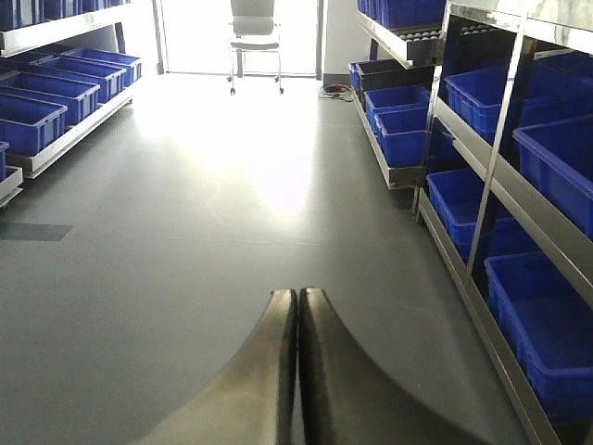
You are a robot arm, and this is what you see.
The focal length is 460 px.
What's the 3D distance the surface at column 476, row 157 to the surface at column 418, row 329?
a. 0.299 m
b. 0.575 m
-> b.
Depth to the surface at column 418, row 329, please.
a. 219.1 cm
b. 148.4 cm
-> b.
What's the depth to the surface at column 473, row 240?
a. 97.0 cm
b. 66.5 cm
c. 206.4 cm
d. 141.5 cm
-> d.
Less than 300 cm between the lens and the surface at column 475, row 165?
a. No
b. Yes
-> b.
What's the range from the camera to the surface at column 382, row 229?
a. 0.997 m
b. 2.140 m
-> b.
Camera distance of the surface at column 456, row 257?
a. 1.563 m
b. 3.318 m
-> a.
